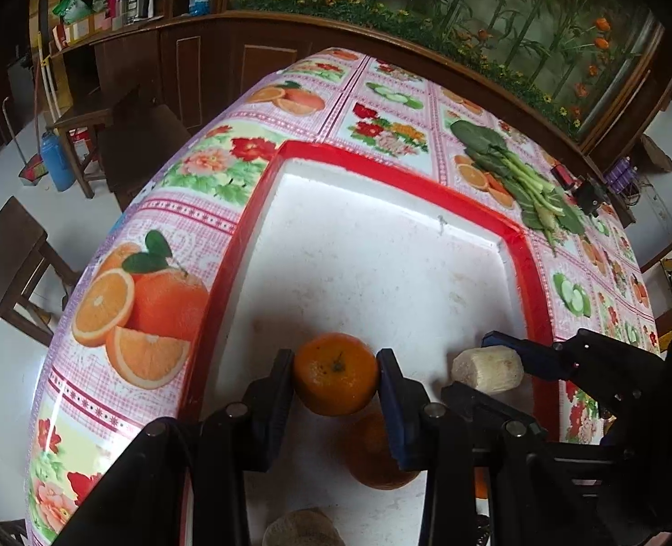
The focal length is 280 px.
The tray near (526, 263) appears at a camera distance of 184 mm.
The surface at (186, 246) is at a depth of 138 mm.
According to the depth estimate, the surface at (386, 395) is 94 mm from the camera.
